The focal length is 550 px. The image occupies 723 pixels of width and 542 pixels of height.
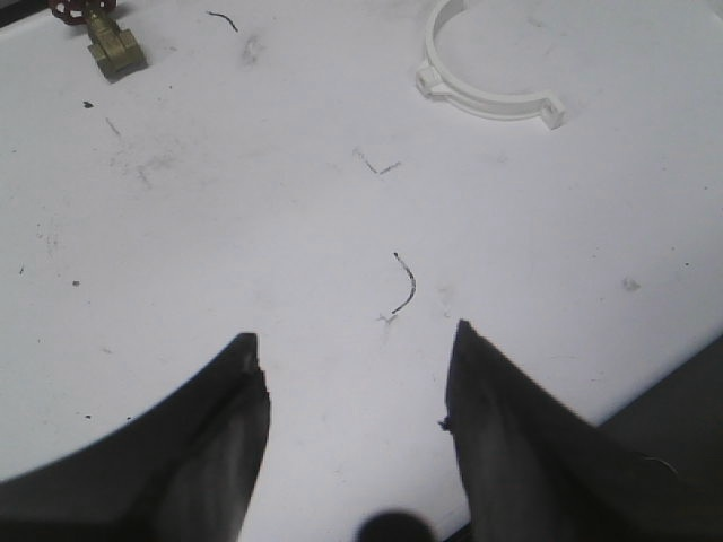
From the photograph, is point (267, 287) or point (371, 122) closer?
point (267, 287)

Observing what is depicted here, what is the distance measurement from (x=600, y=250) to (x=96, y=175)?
346mm

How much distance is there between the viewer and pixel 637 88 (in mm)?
416

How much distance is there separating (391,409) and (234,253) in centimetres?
14.2

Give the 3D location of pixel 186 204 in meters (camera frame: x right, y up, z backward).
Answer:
(-0.120, 0.028, -0.380)

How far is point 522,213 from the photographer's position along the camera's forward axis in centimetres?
37.3

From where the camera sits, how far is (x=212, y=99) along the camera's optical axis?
0.42 meters

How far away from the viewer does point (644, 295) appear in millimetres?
347

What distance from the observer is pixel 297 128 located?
406 mm

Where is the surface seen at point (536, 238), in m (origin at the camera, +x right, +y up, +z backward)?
(0.114, 0.005, -0.365)

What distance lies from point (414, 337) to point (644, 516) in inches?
10.97

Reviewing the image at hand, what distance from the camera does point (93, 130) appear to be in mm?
407

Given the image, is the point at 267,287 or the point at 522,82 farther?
the point at 522,82

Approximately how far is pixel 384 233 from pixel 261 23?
8.38 inches

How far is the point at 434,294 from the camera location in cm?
35.0

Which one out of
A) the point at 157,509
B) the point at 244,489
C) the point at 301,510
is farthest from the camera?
the point at 301,510

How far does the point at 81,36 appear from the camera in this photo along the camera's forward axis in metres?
0.45

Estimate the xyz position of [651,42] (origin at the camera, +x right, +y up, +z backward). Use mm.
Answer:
(225, 159, -435)

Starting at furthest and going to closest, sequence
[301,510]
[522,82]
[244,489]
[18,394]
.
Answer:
[522,82] > [18,394] > [301,510] > [244,489]

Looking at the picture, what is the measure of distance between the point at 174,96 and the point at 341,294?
0.670 ft

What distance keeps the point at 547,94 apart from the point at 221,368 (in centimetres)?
35.5

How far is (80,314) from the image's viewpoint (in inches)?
13.66
